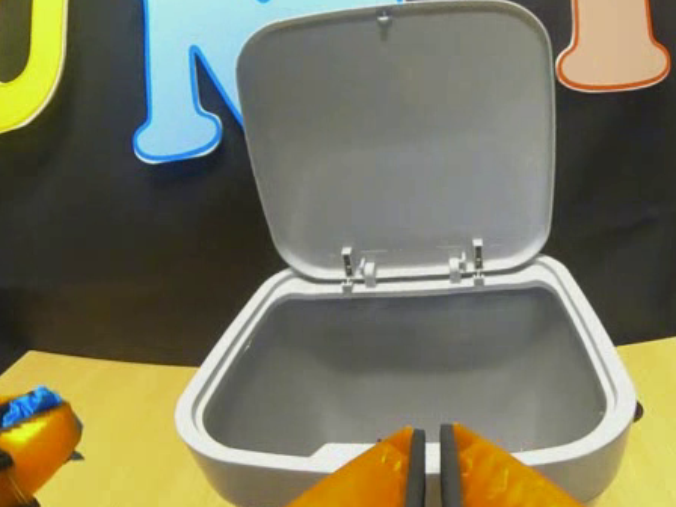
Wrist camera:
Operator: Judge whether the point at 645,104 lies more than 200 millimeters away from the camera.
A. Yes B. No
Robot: A
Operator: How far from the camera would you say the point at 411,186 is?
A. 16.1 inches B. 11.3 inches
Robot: B
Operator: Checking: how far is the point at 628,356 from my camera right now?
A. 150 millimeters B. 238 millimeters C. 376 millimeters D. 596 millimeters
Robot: D
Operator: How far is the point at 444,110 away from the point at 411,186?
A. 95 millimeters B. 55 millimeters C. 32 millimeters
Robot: B
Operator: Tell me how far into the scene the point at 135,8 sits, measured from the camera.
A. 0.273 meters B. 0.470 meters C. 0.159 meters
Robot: B
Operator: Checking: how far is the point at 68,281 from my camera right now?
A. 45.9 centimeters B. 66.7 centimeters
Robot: B
